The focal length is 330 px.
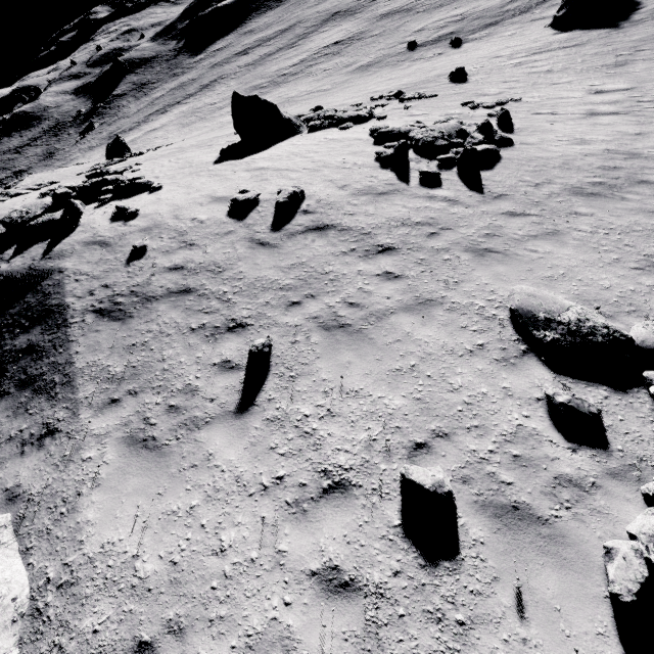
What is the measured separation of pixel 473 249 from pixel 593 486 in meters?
5.50

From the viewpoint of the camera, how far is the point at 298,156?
45.7 ft

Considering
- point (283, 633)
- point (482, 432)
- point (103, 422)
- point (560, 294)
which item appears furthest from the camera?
point (560, 294)

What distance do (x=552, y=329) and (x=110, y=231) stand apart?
13.1 metres

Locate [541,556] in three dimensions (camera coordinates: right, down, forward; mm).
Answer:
(2586, 2771, 3949)

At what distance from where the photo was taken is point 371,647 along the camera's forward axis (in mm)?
3611

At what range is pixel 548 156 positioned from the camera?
11.1 metres

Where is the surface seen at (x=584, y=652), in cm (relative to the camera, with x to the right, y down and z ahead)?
(267, 338, 340)

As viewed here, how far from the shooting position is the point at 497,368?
18.8 feet

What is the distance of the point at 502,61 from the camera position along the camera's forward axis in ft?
76.8

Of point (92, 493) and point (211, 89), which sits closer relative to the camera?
point (92, 493)

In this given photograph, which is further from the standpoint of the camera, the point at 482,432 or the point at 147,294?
the point at 147,294

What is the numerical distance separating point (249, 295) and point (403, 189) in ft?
20.6

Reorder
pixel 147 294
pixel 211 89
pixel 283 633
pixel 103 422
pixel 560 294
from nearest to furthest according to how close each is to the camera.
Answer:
pixel 283 633 < pixel 103 422 < pixel 560 294 < pixel 147 294 < pixel 211 89

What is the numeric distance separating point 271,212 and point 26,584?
9.76 metres

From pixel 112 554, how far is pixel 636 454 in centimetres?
749

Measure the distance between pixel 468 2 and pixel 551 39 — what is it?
23596 mm

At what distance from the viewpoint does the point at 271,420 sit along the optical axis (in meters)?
5.68

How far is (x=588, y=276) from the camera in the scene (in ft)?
23.2

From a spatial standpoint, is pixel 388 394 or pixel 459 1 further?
pixel 459 1

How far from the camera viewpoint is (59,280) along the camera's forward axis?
9.64m

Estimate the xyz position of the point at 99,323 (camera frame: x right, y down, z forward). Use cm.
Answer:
(-563, -9, 810)

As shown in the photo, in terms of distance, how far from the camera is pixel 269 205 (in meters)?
10.9
